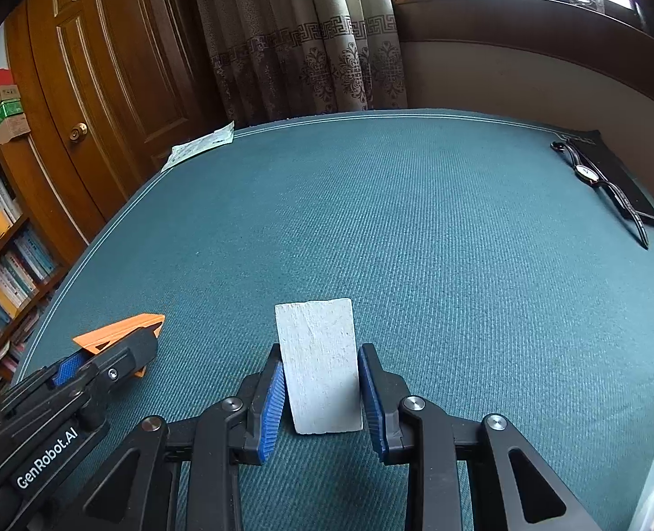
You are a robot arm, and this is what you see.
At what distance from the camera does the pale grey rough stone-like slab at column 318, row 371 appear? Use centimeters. 10.1 cm
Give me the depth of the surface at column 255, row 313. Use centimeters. 16.1 cm
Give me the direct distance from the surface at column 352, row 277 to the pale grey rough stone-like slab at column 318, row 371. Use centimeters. 7.5 cm
